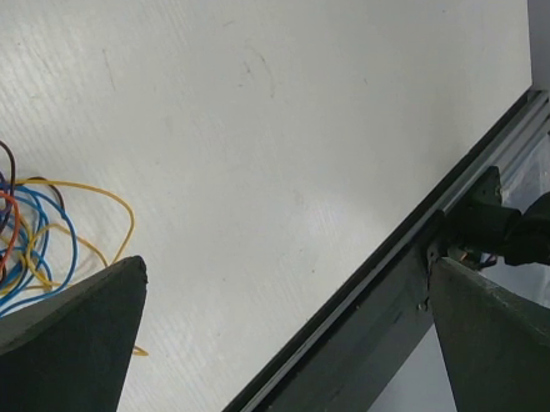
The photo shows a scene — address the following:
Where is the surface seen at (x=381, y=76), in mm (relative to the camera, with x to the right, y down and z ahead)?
(103, -124, 468)

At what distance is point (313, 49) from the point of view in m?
0.401

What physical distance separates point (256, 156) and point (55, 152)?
149 millimetres

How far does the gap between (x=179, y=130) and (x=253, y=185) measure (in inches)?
3.07

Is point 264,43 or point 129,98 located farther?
point 264,43

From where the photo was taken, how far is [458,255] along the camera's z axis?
2.017 feet

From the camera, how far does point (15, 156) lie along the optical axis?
264 mm

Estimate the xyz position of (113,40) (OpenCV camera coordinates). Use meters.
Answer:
(-0.095, -0.097, 0.290)

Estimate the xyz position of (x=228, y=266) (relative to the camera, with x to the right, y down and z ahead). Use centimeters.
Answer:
(-3.6, 4.7, 37.8)

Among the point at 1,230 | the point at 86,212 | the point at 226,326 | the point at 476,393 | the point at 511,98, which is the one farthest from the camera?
the point at 511,98

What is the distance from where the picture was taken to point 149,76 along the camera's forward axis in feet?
1.013

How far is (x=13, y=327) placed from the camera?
0.300ft

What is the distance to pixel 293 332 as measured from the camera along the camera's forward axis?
44.3 centimetres

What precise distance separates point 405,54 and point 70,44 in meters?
0.332

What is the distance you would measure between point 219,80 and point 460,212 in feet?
1.275

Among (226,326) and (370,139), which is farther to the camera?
(370,139)

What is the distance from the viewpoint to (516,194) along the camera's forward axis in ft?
2.432

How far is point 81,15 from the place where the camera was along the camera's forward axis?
0.276 metres

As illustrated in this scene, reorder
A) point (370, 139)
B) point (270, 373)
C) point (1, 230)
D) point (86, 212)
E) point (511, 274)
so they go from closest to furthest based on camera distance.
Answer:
1. point (1, 230)
2. point (86, 212)
3. point (270, 373)
4. point (370, 139)
5. point (511, 274)

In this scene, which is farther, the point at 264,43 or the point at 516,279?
the point at 516,279

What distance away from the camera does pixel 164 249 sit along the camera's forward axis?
337 mm

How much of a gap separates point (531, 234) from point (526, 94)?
299 mm

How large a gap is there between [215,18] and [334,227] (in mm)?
216
